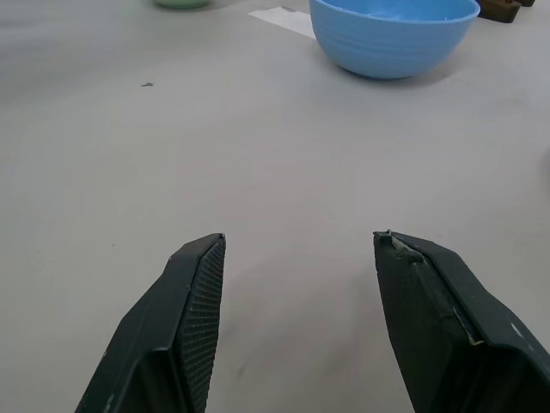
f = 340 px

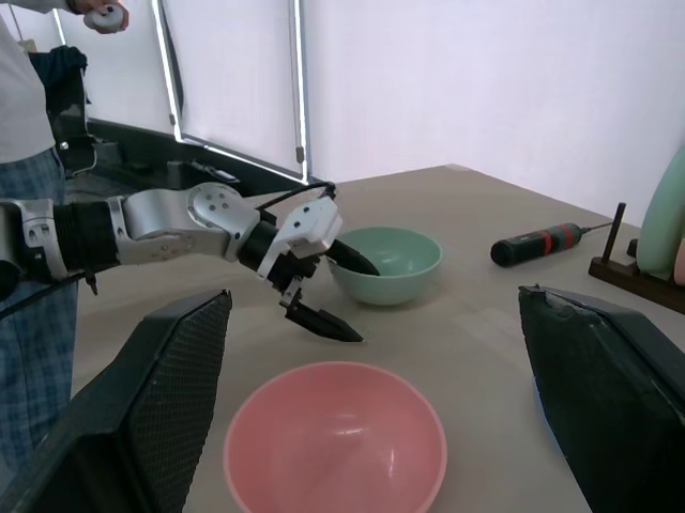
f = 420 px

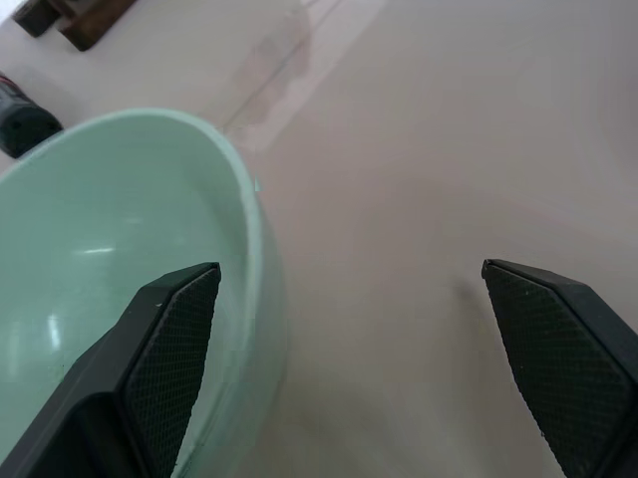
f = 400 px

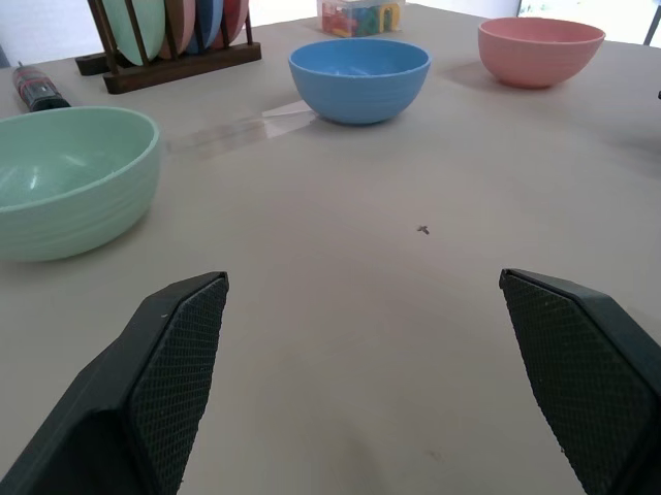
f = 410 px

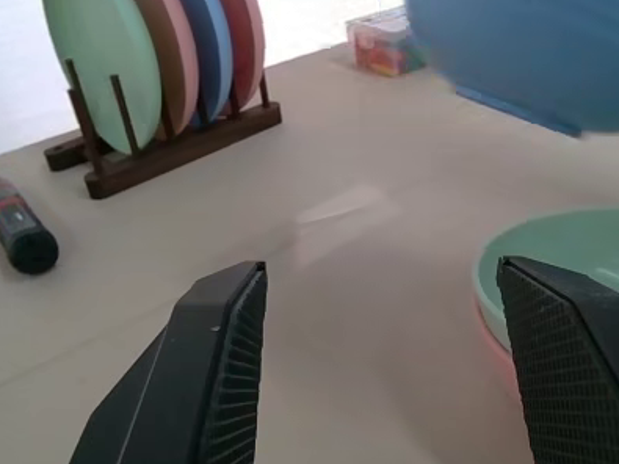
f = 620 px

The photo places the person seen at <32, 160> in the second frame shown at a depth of 70.9 centimetres.
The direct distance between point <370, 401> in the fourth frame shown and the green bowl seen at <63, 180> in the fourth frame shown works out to 27.1 centimetres.
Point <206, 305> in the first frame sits 7.5 centimetres from the camera.
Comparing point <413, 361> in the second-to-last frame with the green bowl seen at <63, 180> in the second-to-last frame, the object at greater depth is the green bowl seen at <63, 180> in the second-to-last frame.
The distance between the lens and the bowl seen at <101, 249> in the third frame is 16.5 centimetres.
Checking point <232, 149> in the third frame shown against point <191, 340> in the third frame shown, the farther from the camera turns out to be point <232, 149> in the third frame shown.
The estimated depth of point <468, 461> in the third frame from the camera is 9.1 centimetres.
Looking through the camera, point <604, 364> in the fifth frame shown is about 6.7 centimetres away.
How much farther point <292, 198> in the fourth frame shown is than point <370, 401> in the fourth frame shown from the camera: 12.8 centimetres.
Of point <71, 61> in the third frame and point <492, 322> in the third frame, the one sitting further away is point <71, 61> in the third frame.
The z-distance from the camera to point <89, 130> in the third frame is 14.1 centimetres.
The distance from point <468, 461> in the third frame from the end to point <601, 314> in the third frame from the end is 4.8 centimetres.
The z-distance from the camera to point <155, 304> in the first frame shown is 6.6 centimetres.
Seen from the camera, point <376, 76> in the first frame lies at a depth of 26.6 centimetres.
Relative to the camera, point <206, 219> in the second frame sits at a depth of 36.5 centimetres.
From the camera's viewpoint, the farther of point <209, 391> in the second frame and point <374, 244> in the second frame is point <374, 244> in the second frame.
